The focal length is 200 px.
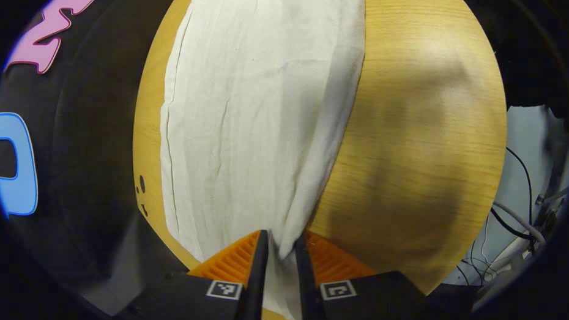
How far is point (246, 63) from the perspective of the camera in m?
0.164

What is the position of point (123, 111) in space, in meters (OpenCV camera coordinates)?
(-0.497, -0.155, 0.432)

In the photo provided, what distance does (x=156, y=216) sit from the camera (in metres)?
0.387

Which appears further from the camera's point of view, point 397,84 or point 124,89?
point 124,89

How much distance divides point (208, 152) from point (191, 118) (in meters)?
0.064

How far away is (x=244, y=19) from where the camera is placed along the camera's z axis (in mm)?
163

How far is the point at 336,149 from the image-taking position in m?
0.122

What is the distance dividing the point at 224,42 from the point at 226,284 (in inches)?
9.99

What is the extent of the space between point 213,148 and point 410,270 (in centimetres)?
22.1

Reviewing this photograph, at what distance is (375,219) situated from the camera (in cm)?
11.1

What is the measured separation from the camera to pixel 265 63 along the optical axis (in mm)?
150

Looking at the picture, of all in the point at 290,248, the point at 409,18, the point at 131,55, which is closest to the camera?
the point at 409,18

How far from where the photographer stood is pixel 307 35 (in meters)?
0.123

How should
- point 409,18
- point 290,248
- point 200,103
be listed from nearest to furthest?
point 409,18 → point 290,248 → point 200,103

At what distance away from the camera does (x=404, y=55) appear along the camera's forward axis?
0.088 meters

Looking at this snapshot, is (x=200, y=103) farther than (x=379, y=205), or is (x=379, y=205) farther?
(x=200, y=103)

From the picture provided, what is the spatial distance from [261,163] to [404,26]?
16.4 cm

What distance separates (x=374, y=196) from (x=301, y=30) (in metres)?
0.151

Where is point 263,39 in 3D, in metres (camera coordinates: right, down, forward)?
(-0.020, -0.127, 0.150)

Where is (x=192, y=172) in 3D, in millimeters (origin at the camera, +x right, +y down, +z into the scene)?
(-120, 20, 236)

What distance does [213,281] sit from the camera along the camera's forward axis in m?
0.073

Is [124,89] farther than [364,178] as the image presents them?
Yes

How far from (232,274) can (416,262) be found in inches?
4.61
